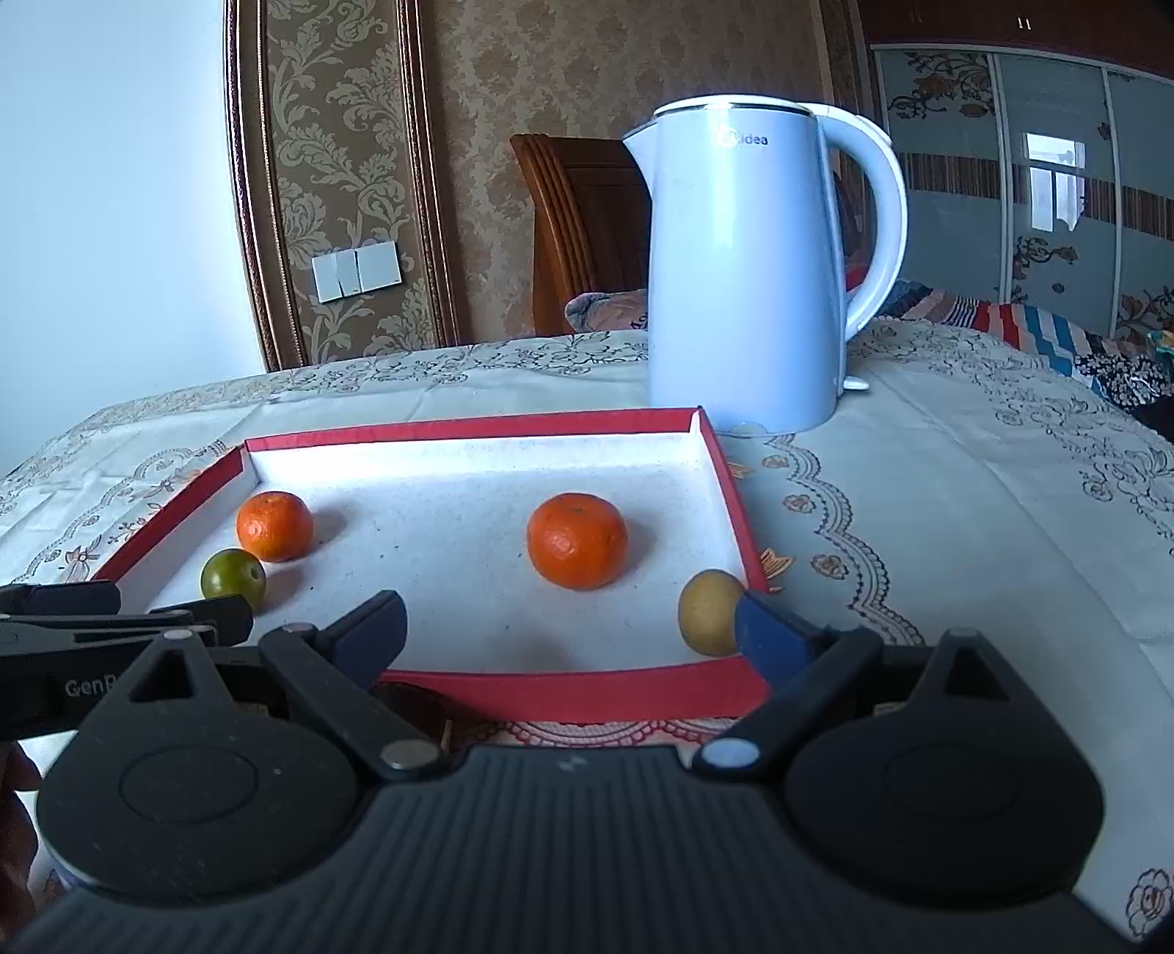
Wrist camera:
A grasp on the orange at (577, 538) requires a jaw opening of about 4.1 centimeters.
Comparing the white kettle at (752, 316) with the orange at (577, 538), the object at greater depth is the white kettle.
